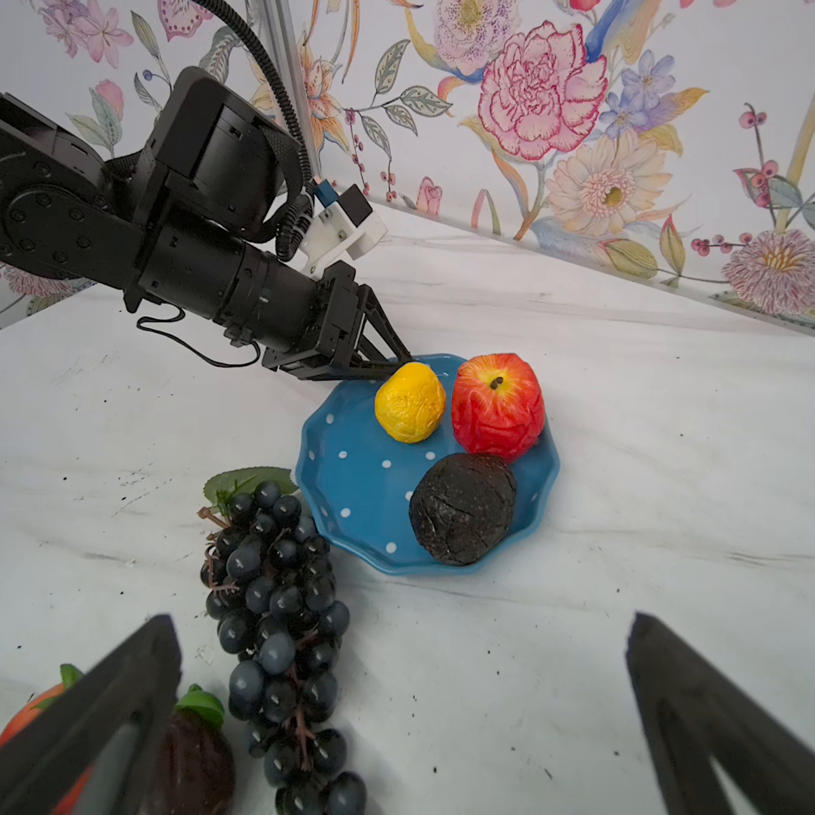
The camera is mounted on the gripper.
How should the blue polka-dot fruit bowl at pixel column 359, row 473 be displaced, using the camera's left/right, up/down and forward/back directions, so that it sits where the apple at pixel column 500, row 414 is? right 3.9 in, then up 1.8 in, then back 2.0 in
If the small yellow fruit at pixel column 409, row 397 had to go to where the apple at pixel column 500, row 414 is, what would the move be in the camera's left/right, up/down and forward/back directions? right 2.4 in, then down 0.4 in, then back 1.3 in
